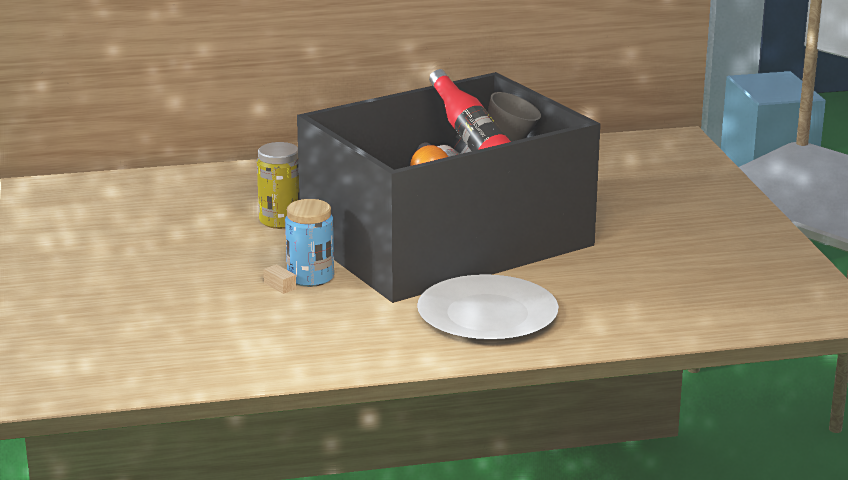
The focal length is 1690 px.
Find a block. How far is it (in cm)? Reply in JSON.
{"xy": [279, 279], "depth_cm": 268.7}
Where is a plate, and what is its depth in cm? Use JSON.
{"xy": [487, 306], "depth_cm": 264.3}
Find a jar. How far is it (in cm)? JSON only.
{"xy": [277, 182], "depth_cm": 287.3}
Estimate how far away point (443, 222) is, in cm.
265.9
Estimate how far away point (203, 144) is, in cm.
318.4
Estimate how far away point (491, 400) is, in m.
3.551
